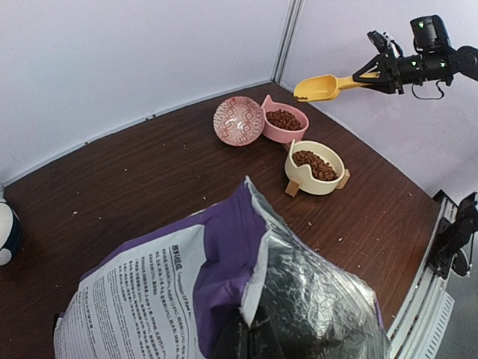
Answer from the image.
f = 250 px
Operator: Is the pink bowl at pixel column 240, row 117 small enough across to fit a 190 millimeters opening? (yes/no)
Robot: yes
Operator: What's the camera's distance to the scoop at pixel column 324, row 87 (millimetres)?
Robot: 526 millimeters
